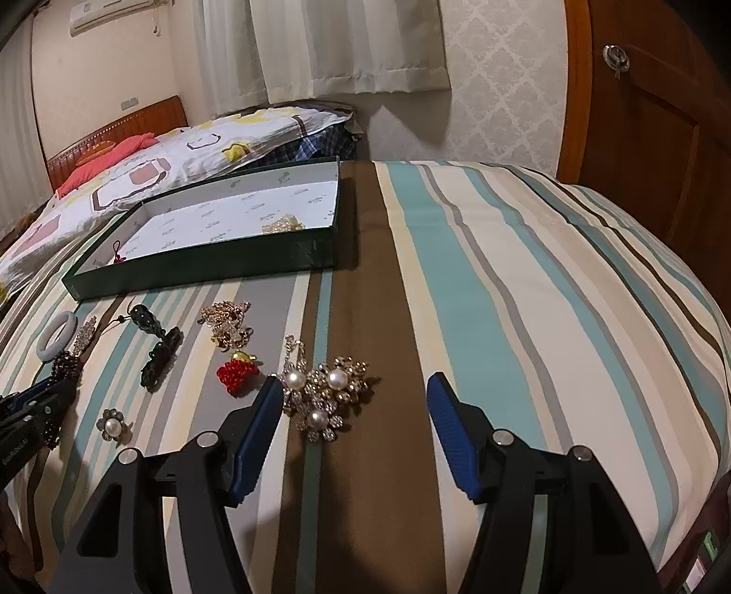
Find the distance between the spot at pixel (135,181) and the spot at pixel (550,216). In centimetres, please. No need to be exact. 94 cm
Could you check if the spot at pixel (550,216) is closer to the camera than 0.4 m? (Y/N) Y
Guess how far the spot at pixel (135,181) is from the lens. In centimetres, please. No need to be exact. 58 cm
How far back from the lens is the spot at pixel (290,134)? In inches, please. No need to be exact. 32 in
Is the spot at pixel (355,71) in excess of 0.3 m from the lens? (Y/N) Y
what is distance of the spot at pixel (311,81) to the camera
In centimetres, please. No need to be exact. 81 cm
